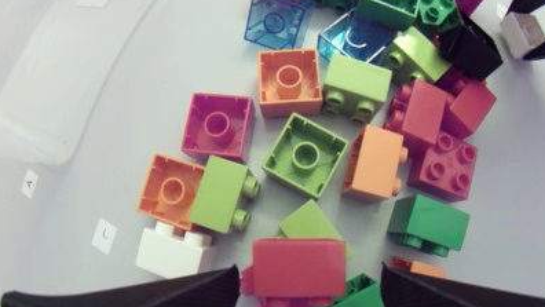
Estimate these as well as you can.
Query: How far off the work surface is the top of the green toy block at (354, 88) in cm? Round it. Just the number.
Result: 3
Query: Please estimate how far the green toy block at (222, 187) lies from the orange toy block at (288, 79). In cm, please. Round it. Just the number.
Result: 7
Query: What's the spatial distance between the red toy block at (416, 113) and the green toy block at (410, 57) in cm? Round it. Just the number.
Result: 3
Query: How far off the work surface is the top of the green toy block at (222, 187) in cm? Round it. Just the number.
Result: 3
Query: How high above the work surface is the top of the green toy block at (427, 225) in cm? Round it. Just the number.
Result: 3
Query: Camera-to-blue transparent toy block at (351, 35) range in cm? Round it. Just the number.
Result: 16
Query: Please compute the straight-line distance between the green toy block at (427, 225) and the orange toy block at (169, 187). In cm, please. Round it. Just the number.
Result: 13
